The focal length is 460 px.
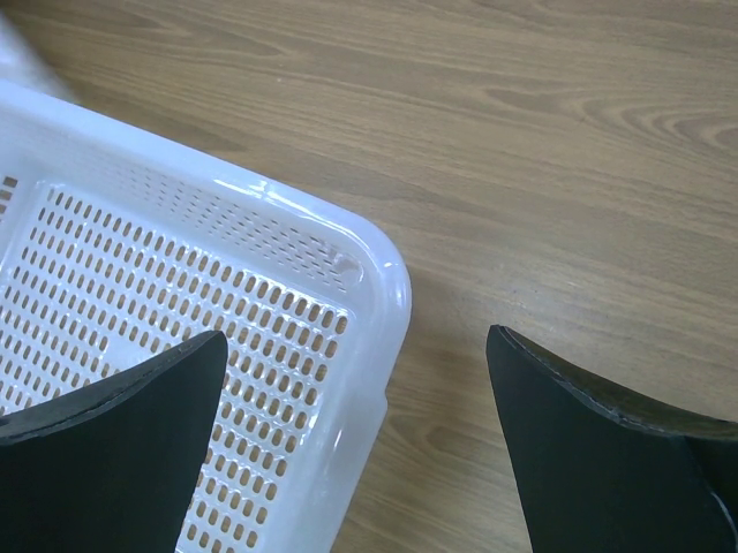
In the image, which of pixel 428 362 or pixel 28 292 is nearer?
pixel 428 362

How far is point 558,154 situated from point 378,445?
203mm

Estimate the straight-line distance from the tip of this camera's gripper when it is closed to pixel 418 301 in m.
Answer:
0.132

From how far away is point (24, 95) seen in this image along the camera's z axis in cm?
22.4

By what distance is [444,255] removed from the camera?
27.6cm

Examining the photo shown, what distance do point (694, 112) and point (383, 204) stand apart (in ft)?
0.607

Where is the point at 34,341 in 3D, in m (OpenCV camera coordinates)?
(-0.248, 0.045, 0.331)

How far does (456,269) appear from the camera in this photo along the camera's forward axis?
274mm

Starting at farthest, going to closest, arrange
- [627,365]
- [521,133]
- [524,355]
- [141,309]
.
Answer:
[141,309], [521,133], [627,365], [524,355]

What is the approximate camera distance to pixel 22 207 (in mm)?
347

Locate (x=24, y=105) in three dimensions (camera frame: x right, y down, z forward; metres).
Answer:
(-0.172, -0.087, 0.224)

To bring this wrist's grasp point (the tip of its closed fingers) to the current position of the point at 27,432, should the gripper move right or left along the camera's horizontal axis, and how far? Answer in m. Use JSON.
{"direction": "left", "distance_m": 0.047}

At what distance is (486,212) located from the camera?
0.274m

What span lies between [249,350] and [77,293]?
14.3 centimetres

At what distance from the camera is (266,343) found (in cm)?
29.4

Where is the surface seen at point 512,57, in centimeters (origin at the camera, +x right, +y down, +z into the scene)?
(8.8, -13.8, 28.1)

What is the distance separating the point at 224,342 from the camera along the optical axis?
15.0 centimetres

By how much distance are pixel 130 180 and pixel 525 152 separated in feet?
0.751

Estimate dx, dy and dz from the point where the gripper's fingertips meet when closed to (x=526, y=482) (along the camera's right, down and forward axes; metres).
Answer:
(0.044, 0.032, -0.035)

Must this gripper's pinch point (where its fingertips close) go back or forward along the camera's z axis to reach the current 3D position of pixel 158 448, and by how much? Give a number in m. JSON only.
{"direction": "back", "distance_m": 0.047}

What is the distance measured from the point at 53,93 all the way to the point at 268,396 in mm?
295

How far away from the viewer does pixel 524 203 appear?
27.0 cm

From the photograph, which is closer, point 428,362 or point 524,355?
point 524,355

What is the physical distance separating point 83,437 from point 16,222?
1.180 feet

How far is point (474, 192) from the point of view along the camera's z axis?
0.276m

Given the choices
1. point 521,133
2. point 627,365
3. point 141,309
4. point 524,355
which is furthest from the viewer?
point 141,309

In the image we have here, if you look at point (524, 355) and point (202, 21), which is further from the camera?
point (202, 21)
